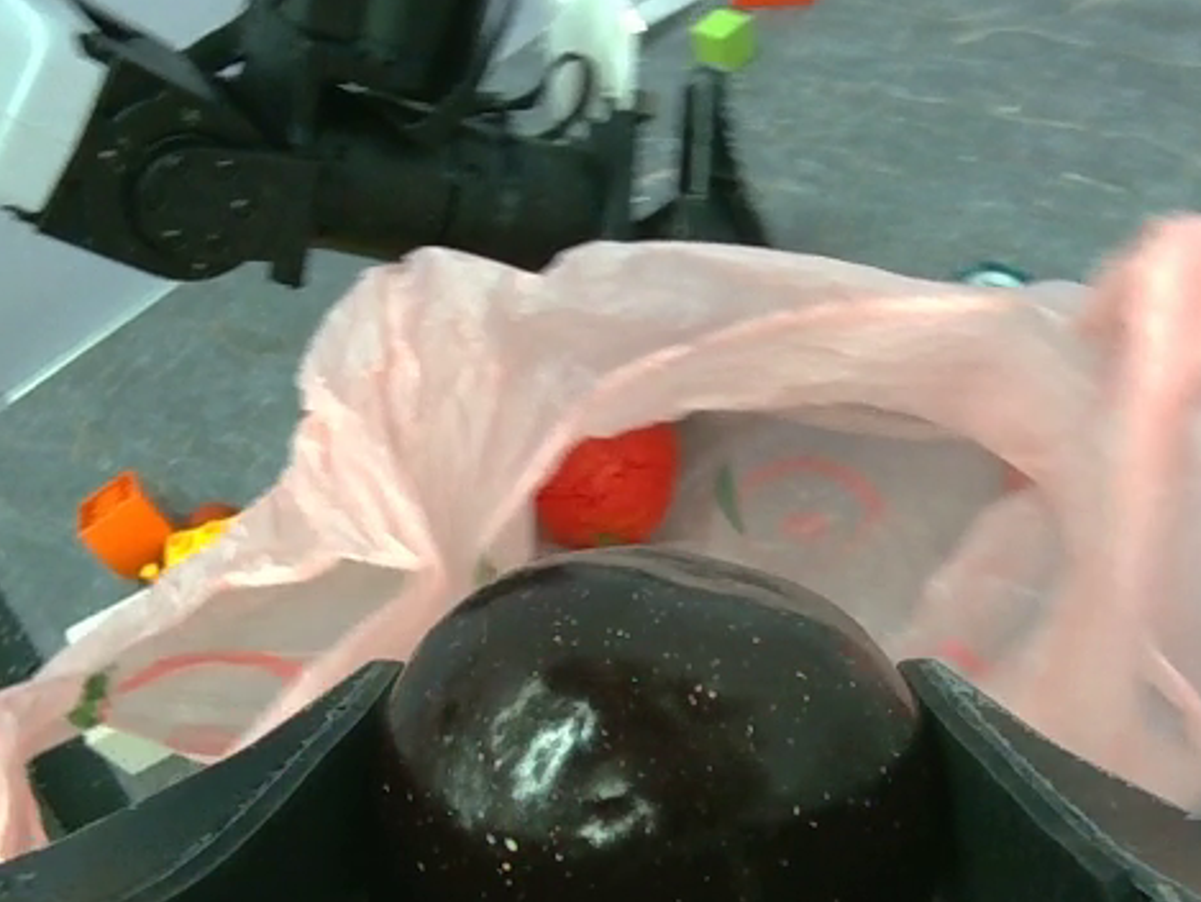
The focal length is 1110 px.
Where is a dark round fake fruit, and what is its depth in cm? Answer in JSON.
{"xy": [659, 777], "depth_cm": 10.0}
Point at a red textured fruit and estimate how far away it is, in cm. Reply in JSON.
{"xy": [605, 495], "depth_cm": 42.6}
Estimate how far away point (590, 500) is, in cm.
42.5
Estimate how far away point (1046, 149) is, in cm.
56.6
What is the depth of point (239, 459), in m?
0.558
